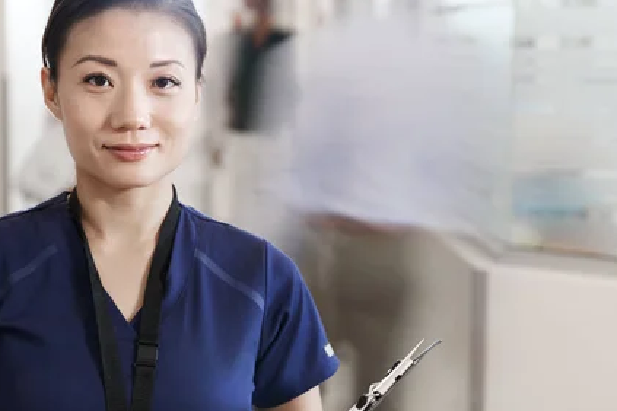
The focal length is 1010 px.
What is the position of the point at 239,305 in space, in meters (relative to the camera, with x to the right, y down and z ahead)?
(-0.06, 0.09, 0.94)

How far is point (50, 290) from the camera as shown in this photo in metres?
0.91

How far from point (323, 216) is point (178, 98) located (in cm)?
64

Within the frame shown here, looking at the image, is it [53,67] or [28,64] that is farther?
[28,64]

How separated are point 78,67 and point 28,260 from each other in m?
0.18

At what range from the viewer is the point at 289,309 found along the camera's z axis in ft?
3.20

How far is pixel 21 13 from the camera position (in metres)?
1.41

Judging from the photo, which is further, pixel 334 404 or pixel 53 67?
pixel 334 404

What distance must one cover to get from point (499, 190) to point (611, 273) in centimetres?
20

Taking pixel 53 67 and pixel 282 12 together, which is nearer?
pixel 53 67

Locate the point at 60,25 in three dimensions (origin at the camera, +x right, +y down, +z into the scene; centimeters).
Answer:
(-23, -17, 92)

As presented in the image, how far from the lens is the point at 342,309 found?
1571mm

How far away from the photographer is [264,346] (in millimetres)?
973

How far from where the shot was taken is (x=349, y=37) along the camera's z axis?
1.51 meters

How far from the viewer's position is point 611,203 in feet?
5.00

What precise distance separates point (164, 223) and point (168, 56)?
0.16 m

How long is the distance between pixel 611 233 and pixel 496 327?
0.22 meters

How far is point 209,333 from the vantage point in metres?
0.92

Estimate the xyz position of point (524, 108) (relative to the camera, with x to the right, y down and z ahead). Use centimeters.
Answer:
(32, -15, 153)

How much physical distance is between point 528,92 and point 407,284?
344 mm

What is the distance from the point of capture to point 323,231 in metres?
1.54
